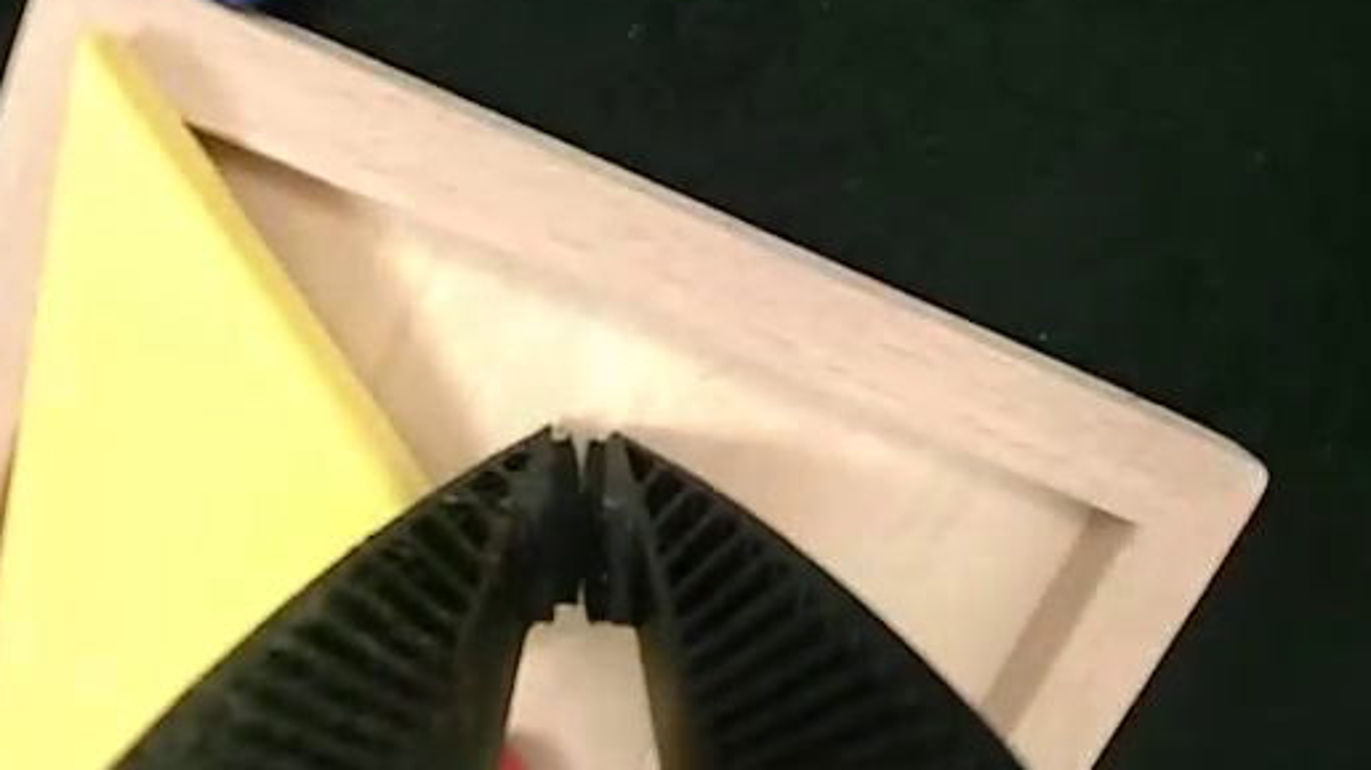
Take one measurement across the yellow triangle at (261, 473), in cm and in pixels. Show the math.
Physical span ≈ 3.8 cm
Endpoints: (16, 436), (416, 497)
Span in the image = √((416 - 16)² + (497 - 436)²) = 405 px
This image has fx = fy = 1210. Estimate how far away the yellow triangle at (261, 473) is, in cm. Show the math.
Depth = focal length · physical span / span in the image = 1210 · 3.8 / 405 = 11.4 cm
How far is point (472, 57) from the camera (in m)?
0.12
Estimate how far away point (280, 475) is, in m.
0.12
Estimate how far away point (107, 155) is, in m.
0.11
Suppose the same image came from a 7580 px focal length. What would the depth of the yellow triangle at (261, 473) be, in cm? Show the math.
Depth = focal length · physical span / span in the image = 7580 · 3.8 / 405 = 71.1 cm
